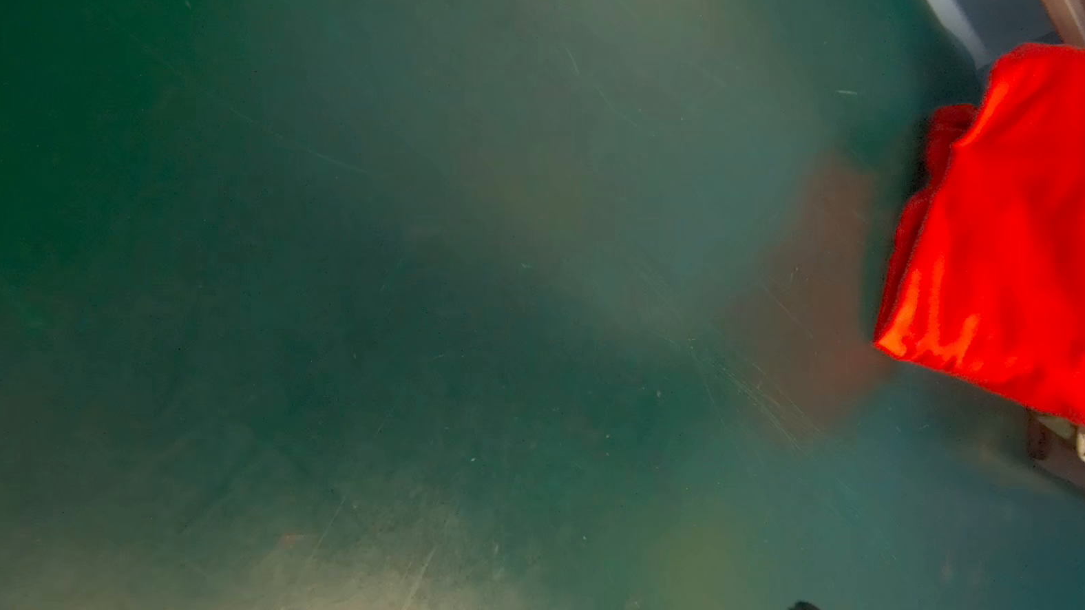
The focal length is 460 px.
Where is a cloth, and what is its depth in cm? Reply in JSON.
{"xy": [1046, 290], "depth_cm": 27.1}
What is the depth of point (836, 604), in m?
0.275
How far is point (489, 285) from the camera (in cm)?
18.2
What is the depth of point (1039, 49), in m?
0.295
